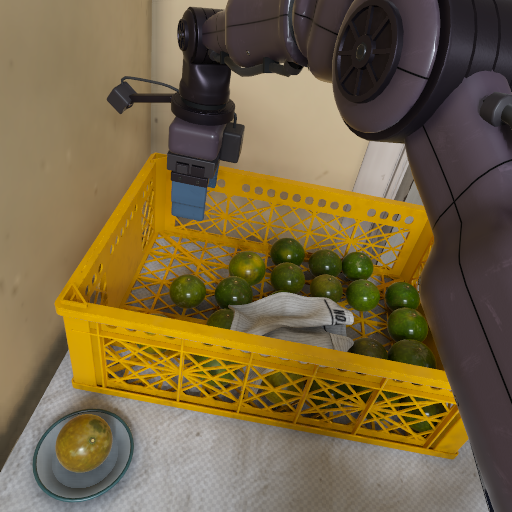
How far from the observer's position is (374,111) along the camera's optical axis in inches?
7.43

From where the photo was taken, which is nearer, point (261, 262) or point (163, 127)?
point (261, 262)

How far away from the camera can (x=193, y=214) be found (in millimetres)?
525

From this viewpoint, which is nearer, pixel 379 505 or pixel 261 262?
pixel 379 505

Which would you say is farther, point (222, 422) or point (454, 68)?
point (222, 422)

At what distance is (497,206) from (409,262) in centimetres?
66.8

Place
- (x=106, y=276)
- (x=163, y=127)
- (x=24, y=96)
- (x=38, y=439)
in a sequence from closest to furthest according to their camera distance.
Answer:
(x=24, y=96) → (x=38, y=439) → (x=106, y=276) → (x=163, y=127)

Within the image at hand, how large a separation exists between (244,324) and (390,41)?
1.580ft

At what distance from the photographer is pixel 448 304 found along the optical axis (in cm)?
16.3

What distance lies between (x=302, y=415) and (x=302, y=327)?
11.5cm

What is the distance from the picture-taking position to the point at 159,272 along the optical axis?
737 mm

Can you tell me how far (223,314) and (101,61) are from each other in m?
0.369

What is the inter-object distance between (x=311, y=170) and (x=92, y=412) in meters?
0.591

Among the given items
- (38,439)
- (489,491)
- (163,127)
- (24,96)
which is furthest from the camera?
(163,127)

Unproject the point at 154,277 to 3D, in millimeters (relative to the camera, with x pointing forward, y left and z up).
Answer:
(726, 166, -35)

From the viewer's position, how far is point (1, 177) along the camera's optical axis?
16.00 inches

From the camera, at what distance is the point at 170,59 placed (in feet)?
2.568

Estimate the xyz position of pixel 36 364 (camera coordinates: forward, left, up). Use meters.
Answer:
(0.558, 0.275, -0.136)

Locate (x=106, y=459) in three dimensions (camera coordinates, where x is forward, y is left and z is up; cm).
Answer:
(49.5, 16.6, -22.6)

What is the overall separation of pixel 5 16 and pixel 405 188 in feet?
2.566

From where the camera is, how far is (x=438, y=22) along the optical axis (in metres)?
0.162

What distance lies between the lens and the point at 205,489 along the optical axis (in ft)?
1.603

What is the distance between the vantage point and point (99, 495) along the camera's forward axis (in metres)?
0.456
